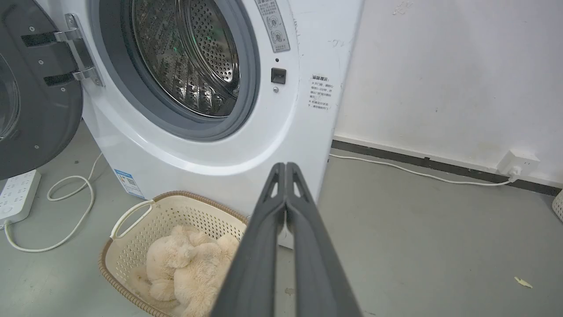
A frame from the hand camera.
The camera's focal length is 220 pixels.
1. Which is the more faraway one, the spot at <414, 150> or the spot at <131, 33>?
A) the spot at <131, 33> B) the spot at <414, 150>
B)
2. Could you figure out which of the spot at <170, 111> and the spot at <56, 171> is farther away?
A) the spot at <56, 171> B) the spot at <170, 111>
A)
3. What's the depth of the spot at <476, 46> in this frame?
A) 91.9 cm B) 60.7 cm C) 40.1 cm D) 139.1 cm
B)
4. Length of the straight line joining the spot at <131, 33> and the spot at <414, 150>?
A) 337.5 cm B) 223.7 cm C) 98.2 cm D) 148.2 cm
C)
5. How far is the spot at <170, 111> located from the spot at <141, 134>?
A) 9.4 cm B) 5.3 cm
A)
